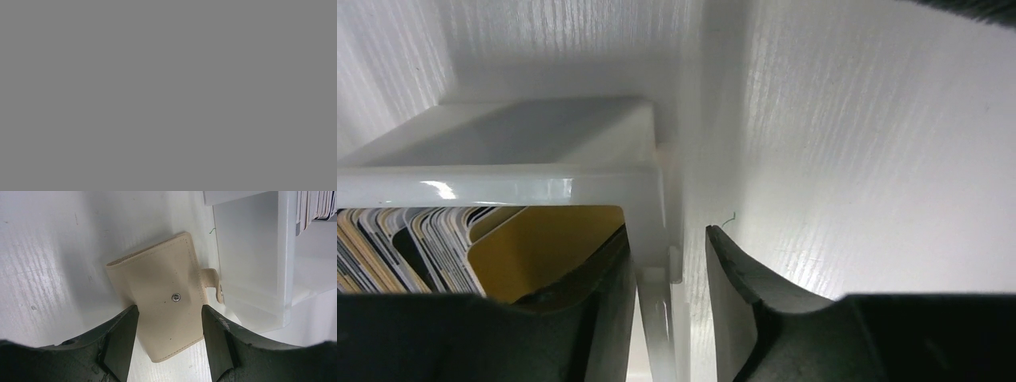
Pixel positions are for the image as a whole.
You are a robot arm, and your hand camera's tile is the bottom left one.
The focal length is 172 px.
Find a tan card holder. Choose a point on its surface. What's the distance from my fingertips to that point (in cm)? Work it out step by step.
Where the fingertips would meet: pixel (169, 308), depth ≈ 14.9 cm
Tan card holder: pixel (159, 282), depth ≈ 14.5 cm
Forward = object depth − fingertip depth = 14.5 − 14.9 = -0.4 cm
Right of the fingertips ≈ -0.8 cm
Down from the fingertips ≈ -2.2 cm
Distance = √(forward² + right² + down²) = √((-0.4)² + (-0.8)² + (-2.2)²) = 2.4 cm
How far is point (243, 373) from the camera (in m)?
0.07
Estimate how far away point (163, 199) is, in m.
0.14
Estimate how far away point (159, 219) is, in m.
0.15
